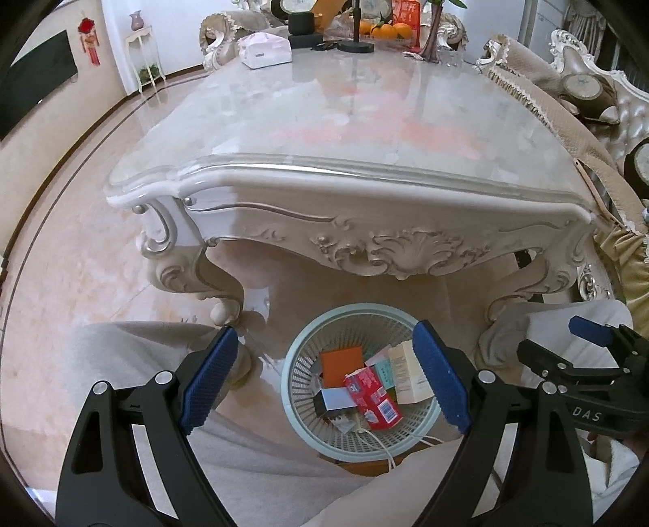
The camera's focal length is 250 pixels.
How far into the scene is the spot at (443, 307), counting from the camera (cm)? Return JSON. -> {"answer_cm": 62.6}
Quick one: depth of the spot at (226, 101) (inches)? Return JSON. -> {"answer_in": 10.9}
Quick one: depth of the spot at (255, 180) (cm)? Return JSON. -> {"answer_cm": 19.9}
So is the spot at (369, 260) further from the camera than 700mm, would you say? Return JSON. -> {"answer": false}
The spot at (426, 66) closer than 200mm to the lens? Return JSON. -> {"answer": false}
